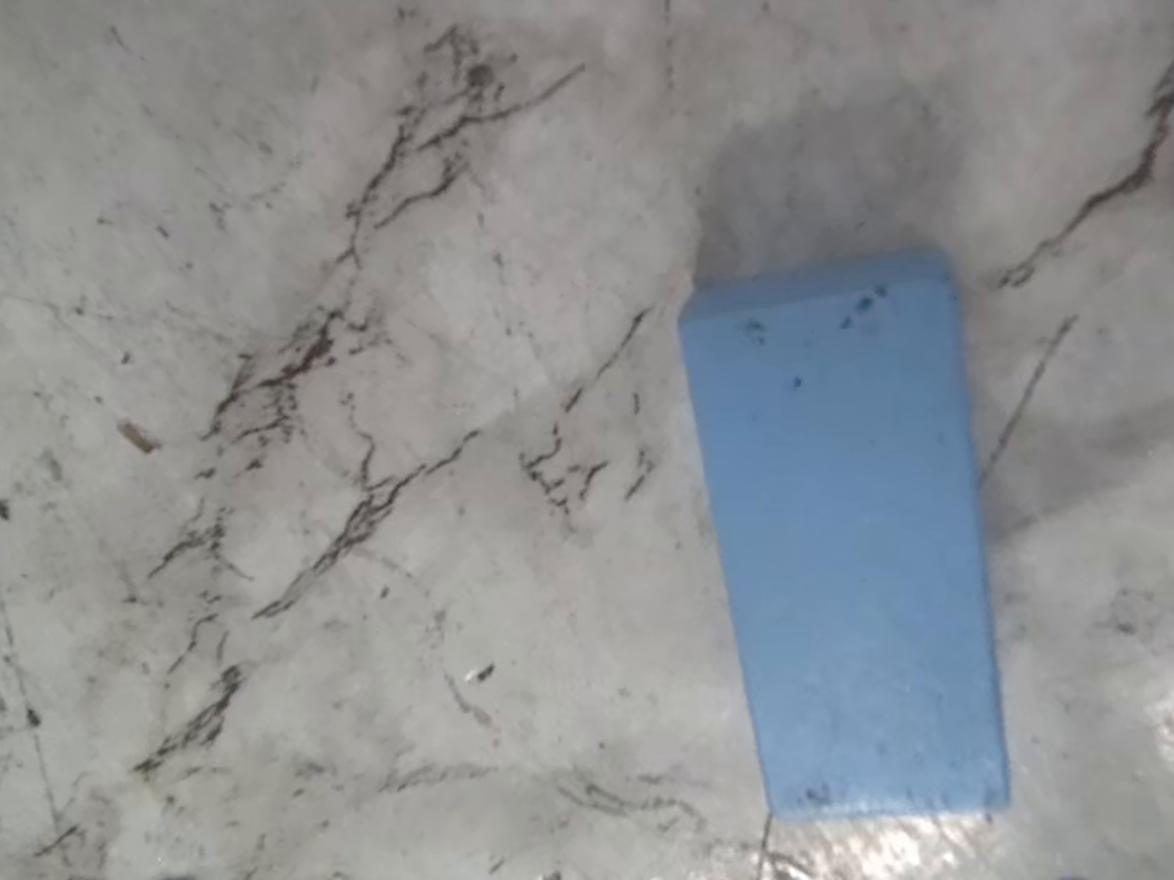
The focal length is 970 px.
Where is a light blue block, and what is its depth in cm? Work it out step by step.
Position in the image: (829, 369)
Edges: (720, 557), (979, 527)
Size in pixels = √((979 - 720)² + (557 - 527)²) = 261 px
Physical size ≈ 2.8 cm
Distance from the camera = focal length × physical size / size in pixels = 970 × 2.8 / 261 = 10.4 cm
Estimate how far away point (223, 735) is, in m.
0.153
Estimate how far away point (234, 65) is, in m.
0.120
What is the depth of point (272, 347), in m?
0.131
